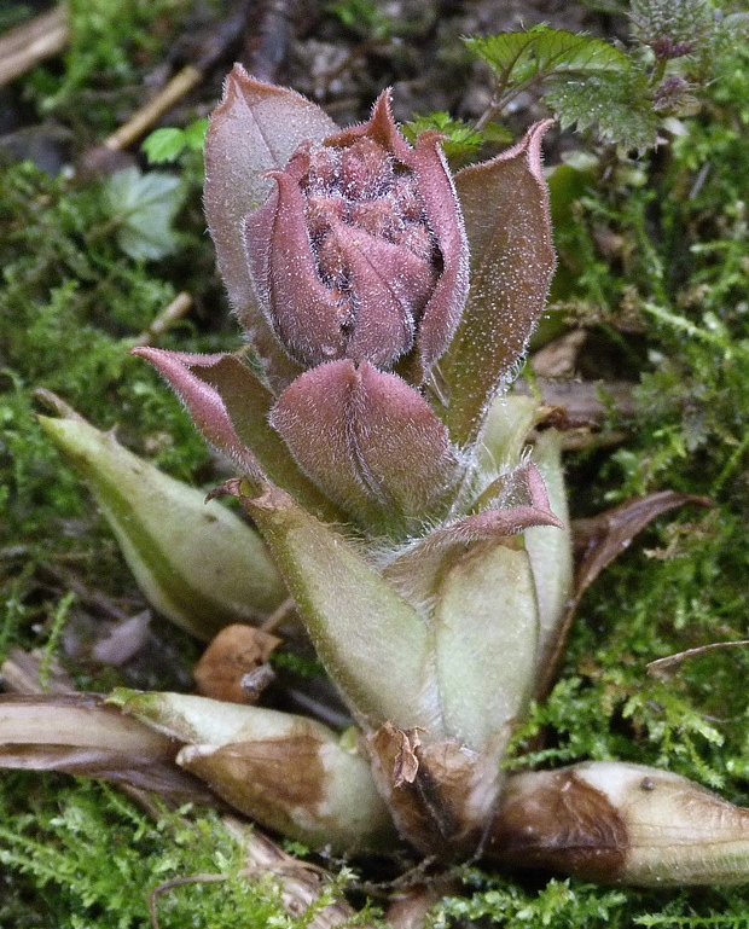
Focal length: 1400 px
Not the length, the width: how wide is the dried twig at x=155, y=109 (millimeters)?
3 mm

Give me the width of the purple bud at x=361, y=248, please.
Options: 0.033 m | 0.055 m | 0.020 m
0.020 m

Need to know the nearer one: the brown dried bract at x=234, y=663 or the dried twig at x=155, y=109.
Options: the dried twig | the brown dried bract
the brown dried bract

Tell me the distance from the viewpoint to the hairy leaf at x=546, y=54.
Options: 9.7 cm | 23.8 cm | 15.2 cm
15.2 cm

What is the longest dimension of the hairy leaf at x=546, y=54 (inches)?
0.7 in

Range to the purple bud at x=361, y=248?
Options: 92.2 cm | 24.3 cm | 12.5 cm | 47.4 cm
12.5 cm

